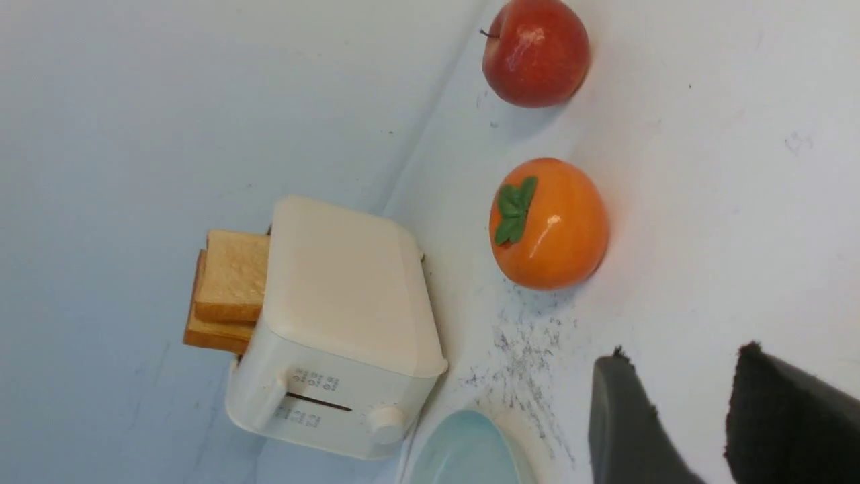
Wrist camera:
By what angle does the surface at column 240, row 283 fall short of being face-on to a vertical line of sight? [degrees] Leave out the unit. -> 77
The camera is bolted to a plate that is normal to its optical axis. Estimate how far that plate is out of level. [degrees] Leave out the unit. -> 69
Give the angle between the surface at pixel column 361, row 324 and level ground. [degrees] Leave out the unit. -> 90
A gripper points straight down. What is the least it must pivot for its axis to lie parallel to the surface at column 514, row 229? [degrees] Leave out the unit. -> 86
